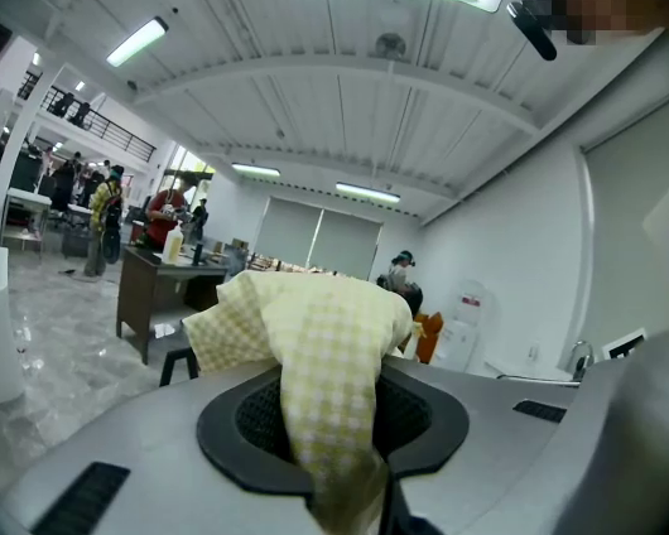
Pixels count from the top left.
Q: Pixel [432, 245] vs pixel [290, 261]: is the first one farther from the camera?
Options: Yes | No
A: No
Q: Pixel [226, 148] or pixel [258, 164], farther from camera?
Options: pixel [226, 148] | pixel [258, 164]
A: pixel [258, 164]
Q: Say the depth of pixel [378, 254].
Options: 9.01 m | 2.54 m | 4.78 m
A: 4.78 m
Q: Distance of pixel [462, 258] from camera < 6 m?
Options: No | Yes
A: Yes
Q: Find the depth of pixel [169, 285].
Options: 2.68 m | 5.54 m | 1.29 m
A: 1.29 m
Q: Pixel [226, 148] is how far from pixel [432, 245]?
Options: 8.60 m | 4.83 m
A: 4.83 m
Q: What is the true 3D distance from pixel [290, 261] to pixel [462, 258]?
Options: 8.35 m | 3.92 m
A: 3.92 m
